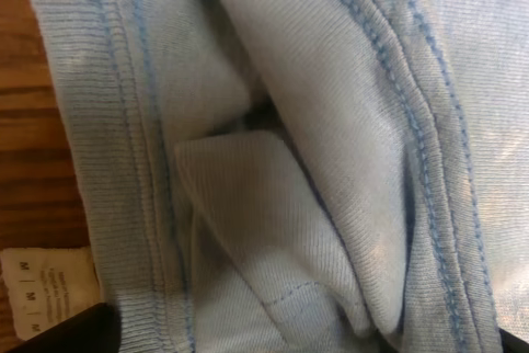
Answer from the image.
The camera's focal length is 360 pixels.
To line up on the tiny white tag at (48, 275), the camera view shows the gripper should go up.
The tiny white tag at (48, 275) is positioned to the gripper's left.
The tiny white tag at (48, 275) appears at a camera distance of 3.6 in.
